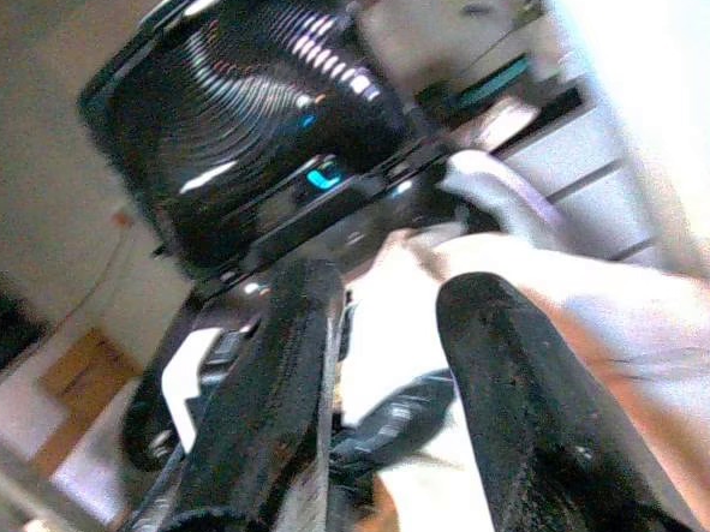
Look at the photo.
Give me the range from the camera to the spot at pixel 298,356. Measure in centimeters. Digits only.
6.6
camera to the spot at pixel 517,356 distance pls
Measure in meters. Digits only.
0.071
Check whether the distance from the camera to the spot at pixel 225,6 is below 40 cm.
no
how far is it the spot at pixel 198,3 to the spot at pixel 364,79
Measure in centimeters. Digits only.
28.4
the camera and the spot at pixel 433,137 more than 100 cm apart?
no
